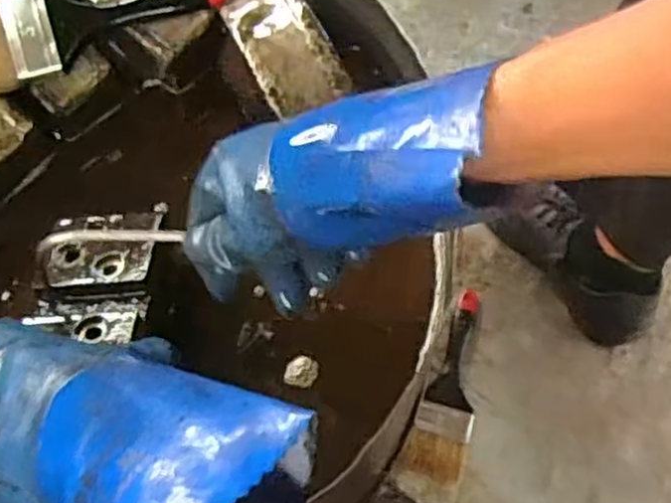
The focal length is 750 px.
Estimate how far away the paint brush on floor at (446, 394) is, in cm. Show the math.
Opposite edges: (477, 295), (425, 476)
Physical size ≈ 19.8 cm
Size in the image = √((477 - 425)² + (476 - 295)²) = 188 px
Distance = focal length × physical size / size in the image = 750 × 19.8 / 188 = 79.0 cm
